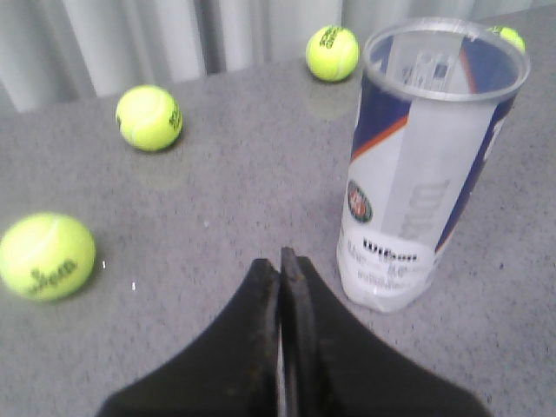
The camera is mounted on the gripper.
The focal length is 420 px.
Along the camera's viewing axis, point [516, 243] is 375 mm out.
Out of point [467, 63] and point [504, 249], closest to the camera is point [467, 63].
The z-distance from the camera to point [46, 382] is 304 mm.
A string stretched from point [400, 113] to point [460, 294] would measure 205 mm.
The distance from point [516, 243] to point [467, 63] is 210 mm.
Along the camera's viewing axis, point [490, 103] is 187 mm out.
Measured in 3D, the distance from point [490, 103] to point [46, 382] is 332 mm.
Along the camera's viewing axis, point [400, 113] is 200 mm out.
